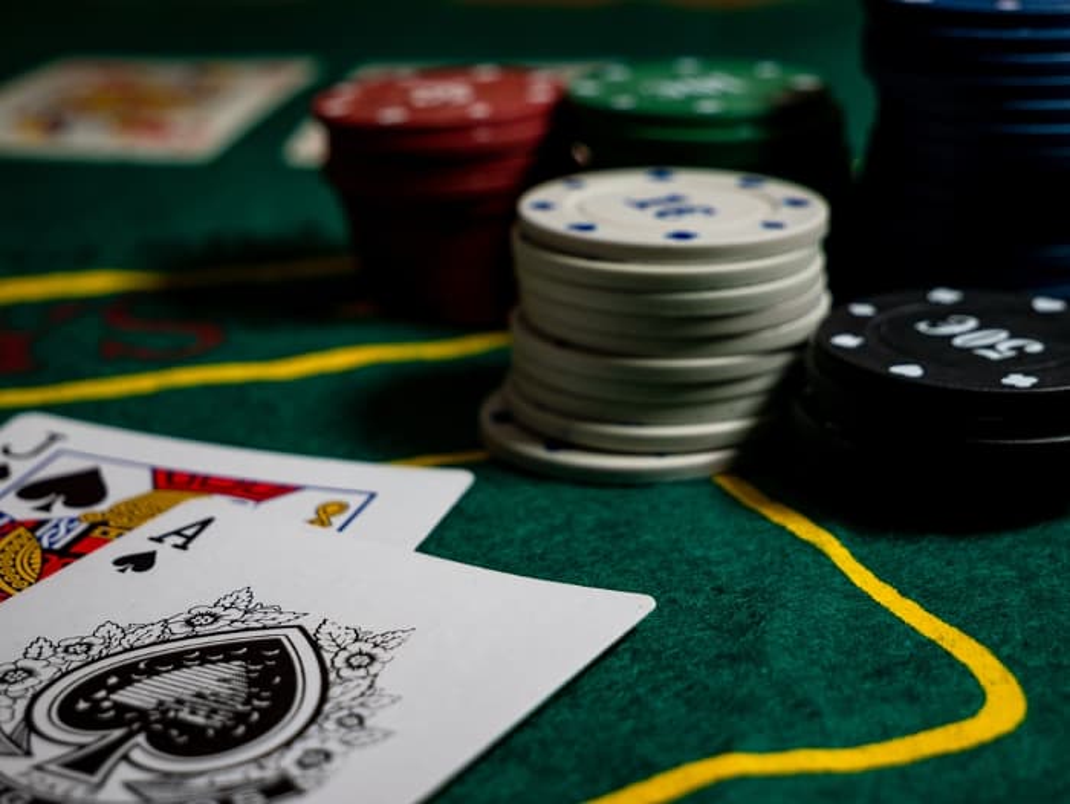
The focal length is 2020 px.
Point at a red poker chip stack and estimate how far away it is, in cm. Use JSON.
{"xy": [440, 179], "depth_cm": 29.4}
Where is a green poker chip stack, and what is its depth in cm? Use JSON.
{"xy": [711, 119], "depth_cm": 28.6}
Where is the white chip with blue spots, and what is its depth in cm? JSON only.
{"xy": [673, 214], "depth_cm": 25.9}
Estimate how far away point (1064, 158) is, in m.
0.265
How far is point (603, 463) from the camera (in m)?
0.252
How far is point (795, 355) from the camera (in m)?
0.257
